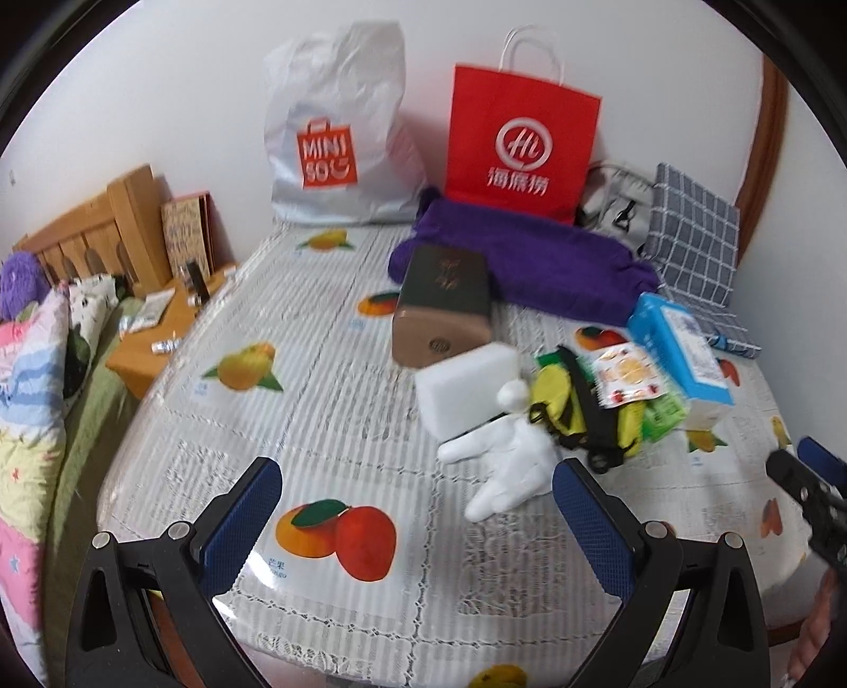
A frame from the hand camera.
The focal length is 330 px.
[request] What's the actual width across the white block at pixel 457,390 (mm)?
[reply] 53
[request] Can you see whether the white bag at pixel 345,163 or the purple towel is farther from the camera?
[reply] purple towel
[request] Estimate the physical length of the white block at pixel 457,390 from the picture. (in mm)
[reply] 81
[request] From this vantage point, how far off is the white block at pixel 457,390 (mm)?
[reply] 226
